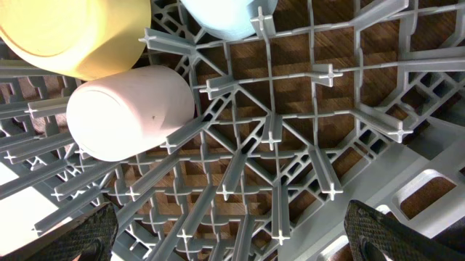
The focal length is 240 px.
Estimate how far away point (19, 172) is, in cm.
29.4
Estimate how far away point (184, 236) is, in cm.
19.2
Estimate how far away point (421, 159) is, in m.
0.172
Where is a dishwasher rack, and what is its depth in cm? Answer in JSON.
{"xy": [291, 145], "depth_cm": 24.2}
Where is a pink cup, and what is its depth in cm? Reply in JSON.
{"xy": [131, 109], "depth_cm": 15.2}
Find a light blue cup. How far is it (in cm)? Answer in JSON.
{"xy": [226, 17], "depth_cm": 15.6}
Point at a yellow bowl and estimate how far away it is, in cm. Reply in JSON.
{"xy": [73, 36], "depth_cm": 16.1}
